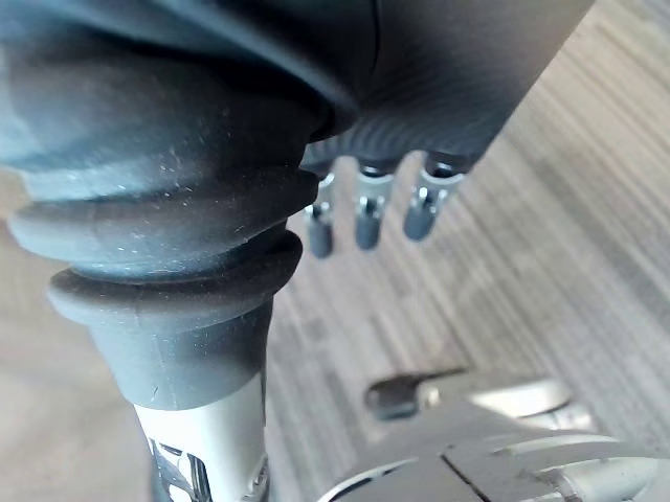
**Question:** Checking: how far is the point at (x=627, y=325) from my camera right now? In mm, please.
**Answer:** About 439 mm.

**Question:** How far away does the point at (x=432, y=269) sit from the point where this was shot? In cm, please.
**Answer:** About 54.3 cm.

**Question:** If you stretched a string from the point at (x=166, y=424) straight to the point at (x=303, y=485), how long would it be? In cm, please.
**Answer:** About 55.4 cm.

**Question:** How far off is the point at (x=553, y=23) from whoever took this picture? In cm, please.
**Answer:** About 6.5 cm.

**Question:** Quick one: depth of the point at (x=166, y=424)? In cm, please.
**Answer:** About 9.1 cm.

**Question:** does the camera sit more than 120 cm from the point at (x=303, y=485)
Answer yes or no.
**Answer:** No.

